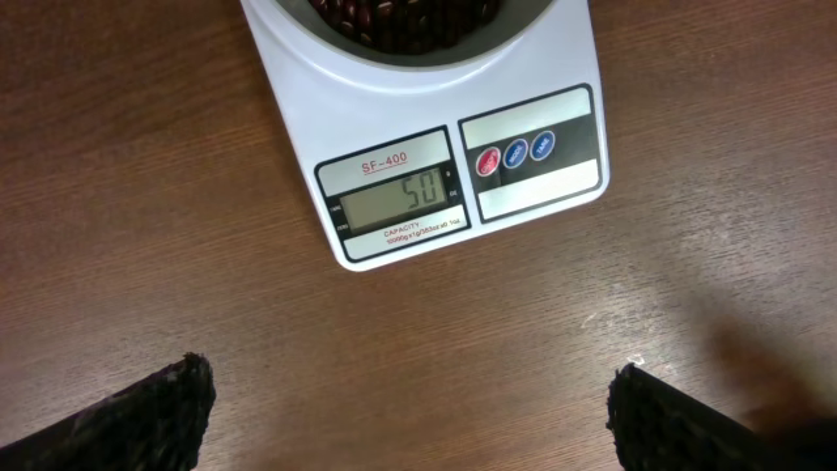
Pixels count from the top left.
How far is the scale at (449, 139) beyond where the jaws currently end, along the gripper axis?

~13.8 cm

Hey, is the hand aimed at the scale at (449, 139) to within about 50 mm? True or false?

true

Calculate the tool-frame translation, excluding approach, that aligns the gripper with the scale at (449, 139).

1.5 cm to the right / 2.3 cm up

